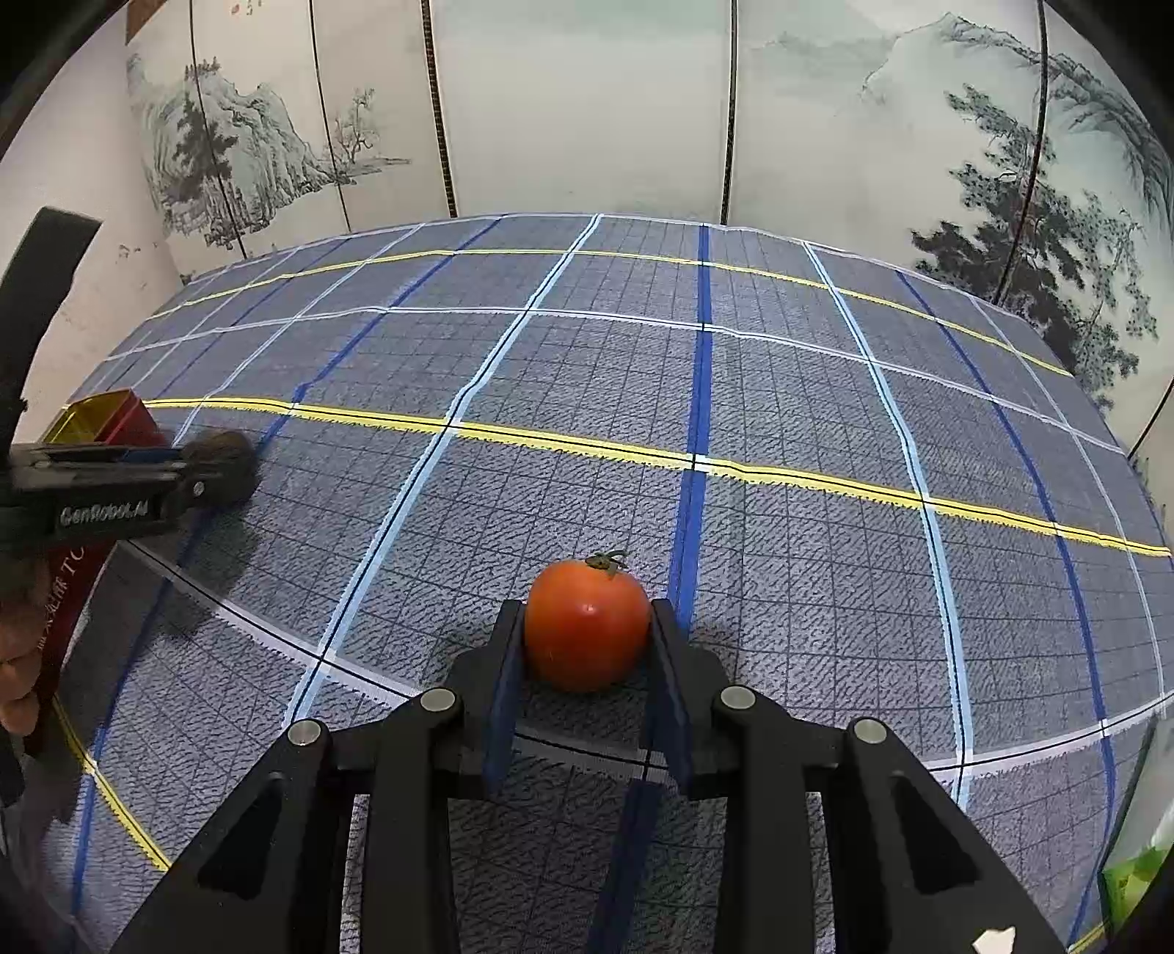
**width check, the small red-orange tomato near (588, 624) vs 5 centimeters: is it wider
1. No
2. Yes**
1

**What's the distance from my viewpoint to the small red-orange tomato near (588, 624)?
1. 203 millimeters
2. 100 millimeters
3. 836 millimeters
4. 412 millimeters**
2

